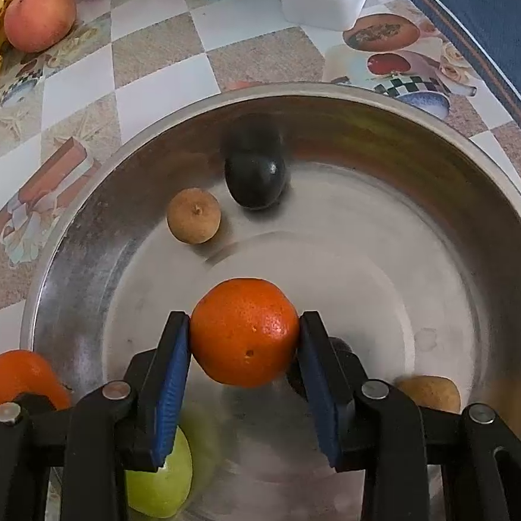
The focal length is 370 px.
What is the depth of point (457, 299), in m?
0.136
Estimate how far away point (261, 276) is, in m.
0.164
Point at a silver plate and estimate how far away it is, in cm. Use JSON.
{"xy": [398, 231], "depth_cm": 15.3}
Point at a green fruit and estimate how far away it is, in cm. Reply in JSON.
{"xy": [157, 495], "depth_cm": 11.3}
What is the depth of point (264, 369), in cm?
10.8
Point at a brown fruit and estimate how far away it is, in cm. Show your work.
Position in the image: (194, 215)
Edges: (193, 188), (193, 244)
Size in pixels = 244 - 188 = 56 px
True size ≈ 2.5 cm
Depth = focal length × true size / size in pixels = 370 × 2.5 / 56 = 16.5 cm
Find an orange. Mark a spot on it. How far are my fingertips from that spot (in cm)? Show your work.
Where the fingertips would meet: pixel (243, 329), depth ≈ 12.9 cm
Orange: pixel (243, 325), depth ≈ 10.7 cm
Forward = object depth - fingertip depth = 10.7 - 12.9 = -2.2 cm
Right of the fingertips ≈ 0.0 cm
Down from the fingertips ≈ -0.7 cm
Total distance = √(forward² + right² + down²) = √((-2.2)² + 0.0² + (-0.7)²) = 2.3 cm
